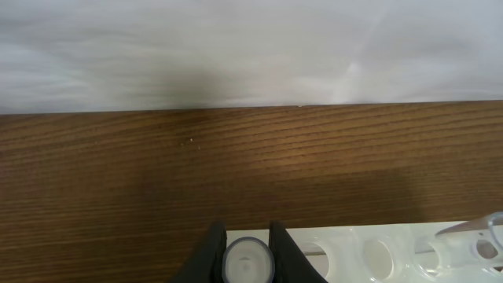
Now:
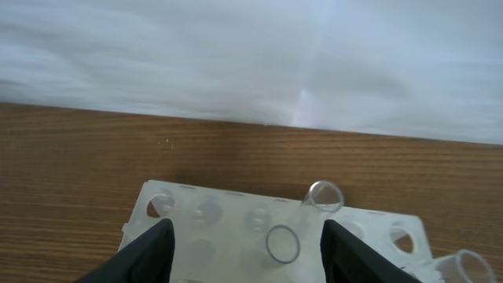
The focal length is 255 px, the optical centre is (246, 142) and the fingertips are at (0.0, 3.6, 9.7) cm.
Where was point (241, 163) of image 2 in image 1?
[284, 157]
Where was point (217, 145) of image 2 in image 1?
[251, 138]
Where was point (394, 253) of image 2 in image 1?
out of view
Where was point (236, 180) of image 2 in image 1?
[284, 177]
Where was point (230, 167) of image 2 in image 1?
[273, 162]
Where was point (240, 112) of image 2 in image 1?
[272, 95]
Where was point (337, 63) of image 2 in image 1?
[400, 25]
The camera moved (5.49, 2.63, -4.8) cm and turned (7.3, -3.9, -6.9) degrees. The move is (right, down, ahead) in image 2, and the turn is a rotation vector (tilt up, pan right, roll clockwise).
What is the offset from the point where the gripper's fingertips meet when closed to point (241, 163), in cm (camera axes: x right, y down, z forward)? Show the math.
Match in image 1: (284, 157)
Lens distortion: small
Without the rotation = (284, 157) rotated by (-7.3, 3.9, 6.9) degrees = (299, 196)
Shift in x = 299 - 241 = 58 px
Pixels from centre = 299 - 246 = 53 px
Depth = (focal length * move right - pixels from centre * move ahead) / shift = (255 * 5.49 - 53 * (-4.8)) / 58 = (1399.95 - (-254.4)) / 58 = 1654.35 / 58 = 28.5 cm
Right of the camera = (x - centre x) * depth / focal length = (241 - 246) * 28.5 / 255 = -0.6 cm
Down from the camera = (y - centre y) * depth / focal length = (163 - 142) * 28.5 / 255 = 2.3 cm
From the fingertips = (right, down, depth) - fingertips = (-0.6, 2.3, 28.5) - (0.0, 3.6, 9.7) = (-0.6, -1.3, 18.8) cm
Between the fingers? no
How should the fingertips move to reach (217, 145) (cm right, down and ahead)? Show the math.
Match in image 1: (251, 138)
Lens distortion: small
Without the rotation = (251, 138) rotated by (-7.3, 3.9, 6.9) degrees = (267, 172)
Shift in x = 267 - 217 = 50 px
Pixels from centre = 267 - 246 = 21 px
Depth = (focal length * move right - pixels from centre * move ahead) / shift = (255 * 5.49 - 21 * (-4.8)) / 50 = (1399.95 - (-100.8)) / 50 = 1500.75 / 50 = 30.0 cm
Right of the camera = (x - centre x) * depth / focal length = (217 - 246) * 30.0 / 255 = -3.4 cm
Down from the camera = (y - centre y) * depth / focal length = (145 - 142) * 30.0 / 255 = 0.4 cm
From the fingertips = (right, down, depth) - fingertips = (-3.4, 0.4, 30.0) - (0.0, 3.6, 9.7) = (-3.4, -3.2, 20.3) cm
Between the fingers? no
